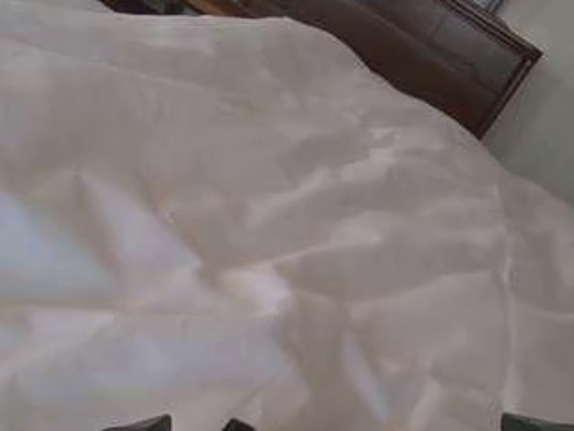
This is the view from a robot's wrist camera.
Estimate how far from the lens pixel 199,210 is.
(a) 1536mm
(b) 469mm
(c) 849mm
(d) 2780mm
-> (b)
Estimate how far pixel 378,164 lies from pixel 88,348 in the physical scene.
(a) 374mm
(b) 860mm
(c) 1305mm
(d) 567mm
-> (d)
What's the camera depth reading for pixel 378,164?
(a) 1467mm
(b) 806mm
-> (b)
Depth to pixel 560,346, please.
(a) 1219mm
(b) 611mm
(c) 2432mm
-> (b)
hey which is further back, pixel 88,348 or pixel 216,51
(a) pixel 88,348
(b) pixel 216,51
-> (b)
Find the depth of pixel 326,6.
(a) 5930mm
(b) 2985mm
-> (b)
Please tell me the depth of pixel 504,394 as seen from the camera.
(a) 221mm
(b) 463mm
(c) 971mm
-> (b)
